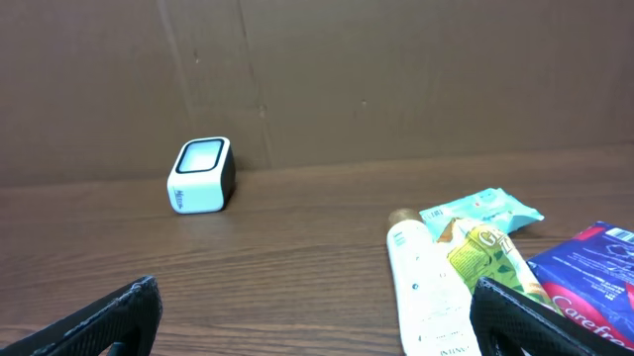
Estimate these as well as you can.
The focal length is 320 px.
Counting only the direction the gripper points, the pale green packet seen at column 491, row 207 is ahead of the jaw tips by 27.3 centimeters.
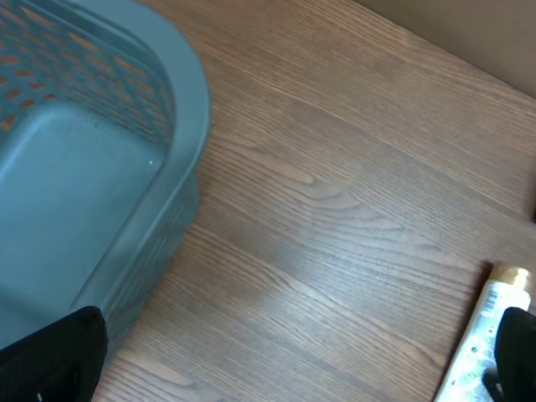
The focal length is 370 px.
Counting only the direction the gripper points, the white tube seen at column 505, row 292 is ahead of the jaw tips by 28.3 centimeters.
